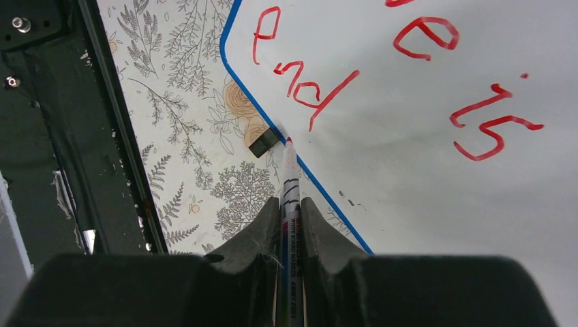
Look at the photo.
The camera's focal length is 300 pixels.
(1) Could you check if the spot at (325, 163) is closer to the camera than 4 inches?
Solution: no
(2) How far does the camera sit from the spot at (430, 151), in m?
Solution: about 0.171 meters
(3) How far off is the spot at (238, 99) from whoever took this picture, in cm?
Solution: about 27.5 centimeters
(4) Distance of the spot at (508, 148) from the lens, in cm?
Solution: about 14.3 centimeters
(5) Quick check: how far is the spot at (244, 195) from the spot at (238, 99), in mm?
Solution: about 91 millimeters
